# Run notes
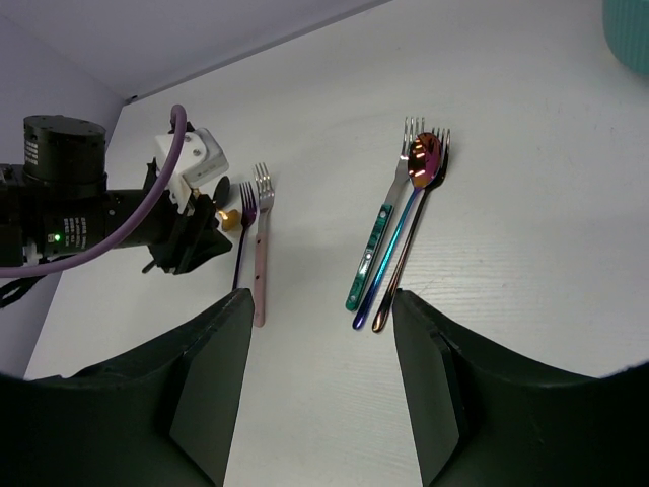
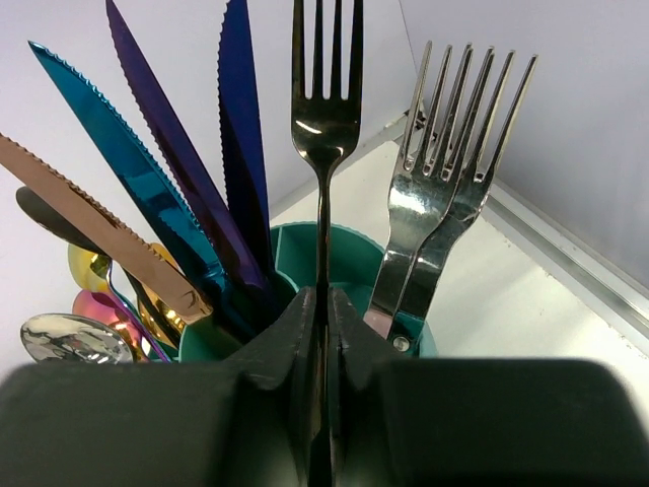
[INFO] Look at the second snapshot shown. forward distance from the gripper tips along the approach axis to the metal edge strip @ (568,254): 9.1 cm
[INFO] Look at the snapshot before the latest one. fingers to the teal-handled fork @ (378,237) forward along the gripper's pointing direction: 18.6 cm
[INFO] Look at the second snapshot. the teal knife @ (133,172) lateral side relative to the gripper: left
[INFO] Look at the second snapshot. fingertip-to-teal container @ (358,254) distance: 7.2 cm
